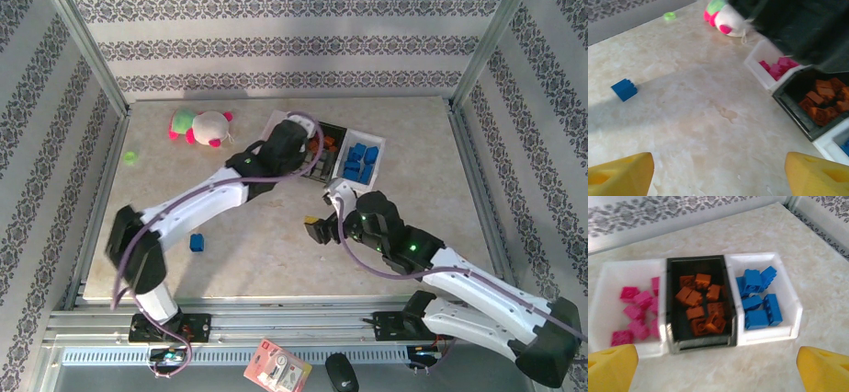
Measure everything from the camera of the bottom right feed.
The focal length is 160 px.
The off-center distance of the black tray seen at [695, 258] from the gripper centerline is 4.4 cm left.
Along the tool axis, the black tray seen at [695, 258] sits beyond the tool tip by 26.1 cm.
